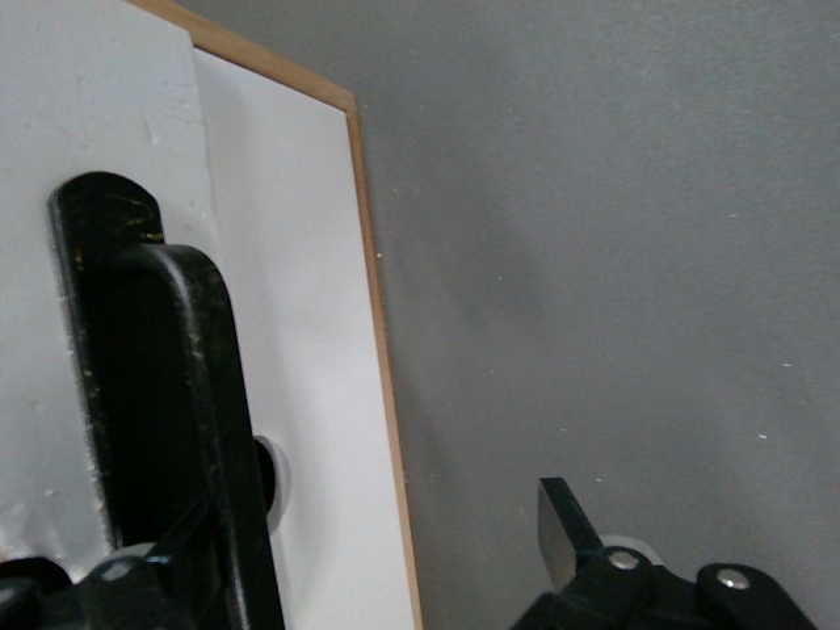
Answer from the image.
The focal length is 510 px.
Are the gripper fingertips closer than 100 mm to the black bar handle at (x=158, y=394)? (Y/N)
Y
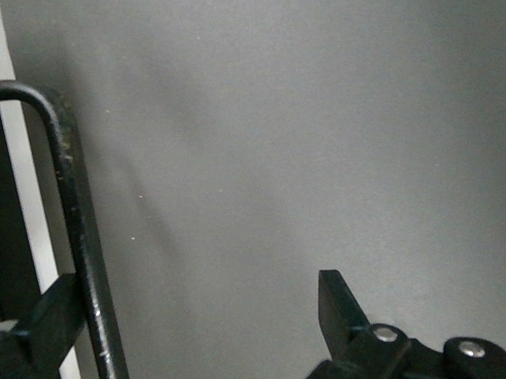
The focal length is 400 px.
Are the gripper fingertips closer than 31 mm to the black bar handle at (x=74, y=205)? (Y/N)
N
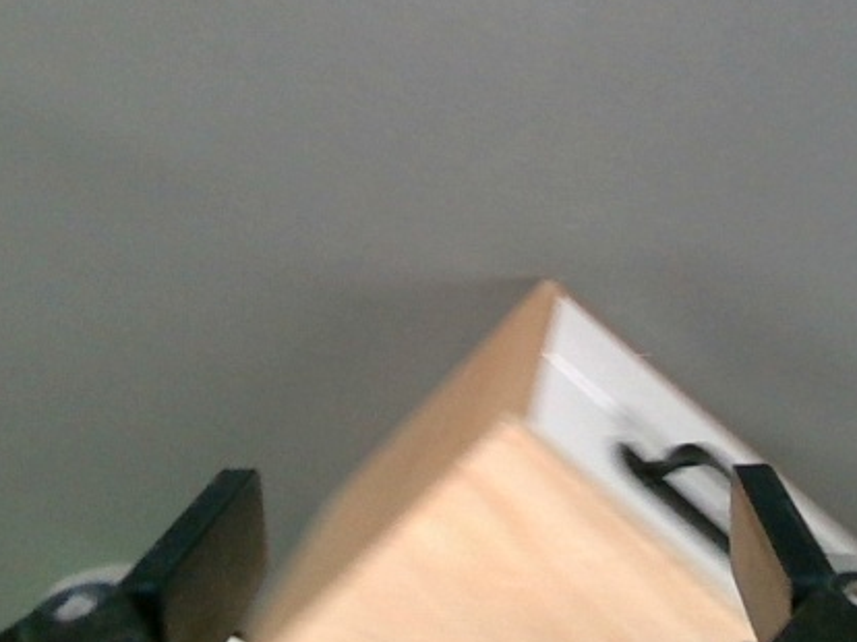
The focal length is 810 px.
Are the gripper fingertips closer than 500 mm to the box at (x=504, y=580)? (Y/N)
Y
